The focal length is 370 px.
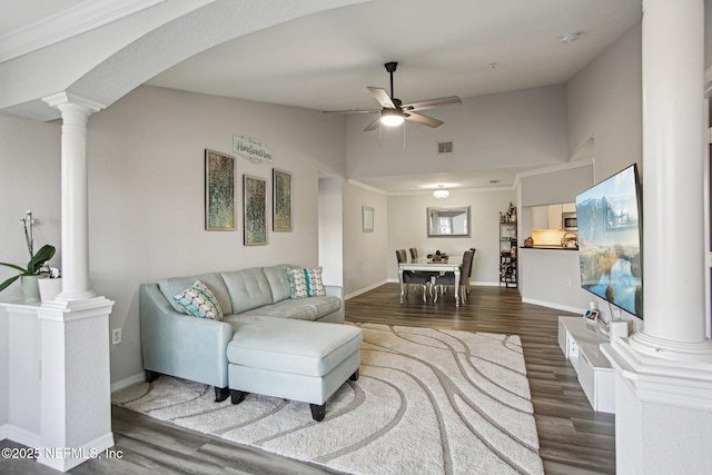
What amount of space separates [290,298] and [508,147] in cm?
423

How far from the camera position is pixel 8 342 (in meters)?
2.33

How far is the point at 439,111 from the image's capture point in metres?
6.31

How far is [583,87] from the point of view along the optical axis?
15.5ft

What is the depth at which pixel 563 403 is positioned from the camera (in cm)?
268

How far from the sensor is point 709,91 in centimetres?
215

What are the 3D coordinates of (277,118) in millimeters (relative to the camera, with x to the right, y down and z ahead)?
(-1061, -1611, 4996)

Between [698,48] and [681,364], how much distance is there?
97cm

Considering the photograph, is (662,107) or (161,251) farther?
(161,251)

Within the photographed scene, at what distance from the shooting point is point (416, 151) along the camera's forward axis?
6.53 meters

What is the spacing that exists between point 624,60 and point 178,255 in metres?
4.64

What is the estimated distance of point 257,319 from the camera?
10.8 ft

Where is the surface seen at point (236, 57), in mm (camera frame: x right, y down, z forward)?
(-1046, -1576, 3229)

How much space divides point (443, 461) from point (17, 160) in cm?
320

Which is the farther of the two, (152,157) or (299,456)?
(152,157)

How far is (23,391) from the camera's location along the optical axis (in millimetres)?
2262

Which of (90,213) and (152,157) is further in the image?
(152,157)

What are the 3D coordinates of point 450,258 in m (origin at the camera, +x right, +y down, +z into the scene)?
(2.00, 0.45, 7.86)

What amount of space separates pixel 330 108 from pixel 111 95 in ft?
12.0

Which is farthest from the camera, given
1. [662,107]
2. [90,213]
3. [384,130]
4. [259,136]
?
[384,130]

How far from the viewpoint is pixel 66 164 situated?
213 centimetres

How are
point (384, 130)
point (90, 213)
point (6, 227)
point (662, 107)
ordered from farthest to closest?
point (384, 130) > point (90, 213) > point (6, 227) > point (662, 107)

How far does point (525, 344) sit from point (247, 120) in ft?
13.6
